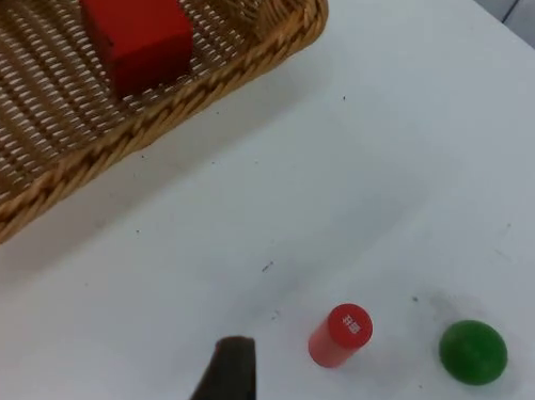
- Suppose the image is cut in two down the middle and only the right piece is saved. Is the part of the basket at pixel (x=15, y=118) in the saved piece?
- no
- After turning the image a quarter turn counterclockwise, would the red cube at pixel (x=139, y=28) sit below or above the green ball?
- below
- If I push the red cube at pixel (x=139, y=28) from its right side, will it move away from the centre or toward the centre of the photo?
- away from the centre
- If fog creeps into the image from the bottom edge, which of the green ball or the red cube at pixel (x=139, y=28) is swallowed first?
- the green ball
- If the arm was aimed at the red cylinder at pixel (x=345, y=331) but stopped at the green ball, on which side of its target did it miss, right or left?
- right
